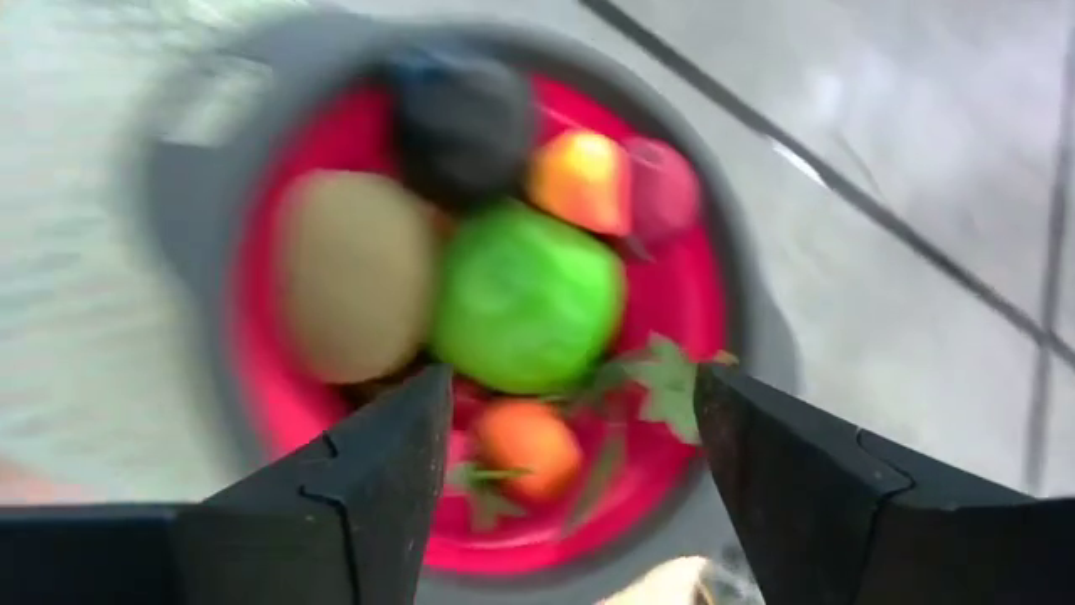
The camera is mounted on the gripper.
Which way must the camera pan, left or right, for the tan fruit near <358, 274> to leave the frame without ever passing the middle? Right
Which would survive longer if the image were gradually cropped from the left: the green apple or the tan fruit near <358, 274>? The green apple
